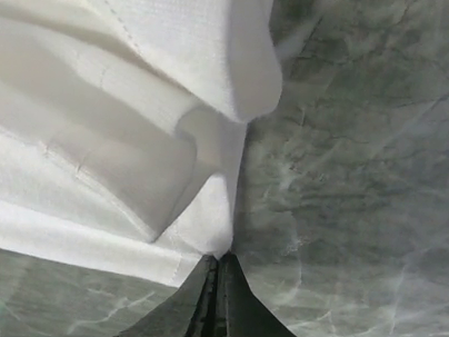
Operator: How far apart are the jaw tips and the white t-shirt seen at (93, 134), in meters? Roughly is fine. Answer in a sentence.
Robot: From the end effector fingertips to the white t-shirt seen at (93, 134) it is 0.08 meters.
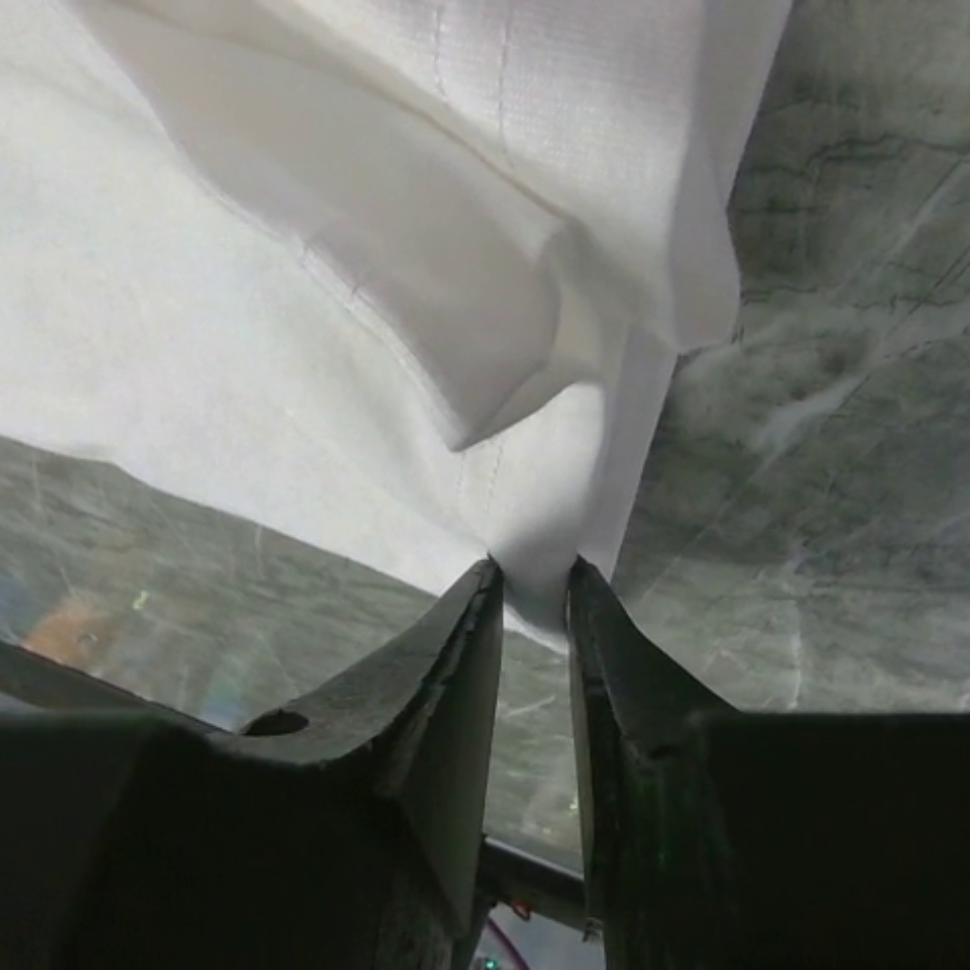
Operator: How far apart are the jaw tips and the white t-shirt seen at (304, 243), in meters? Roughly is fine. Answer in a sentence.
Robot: From the end effector fingertips to the white t-shirt seen at (304, 243) it is 0.09 meters.
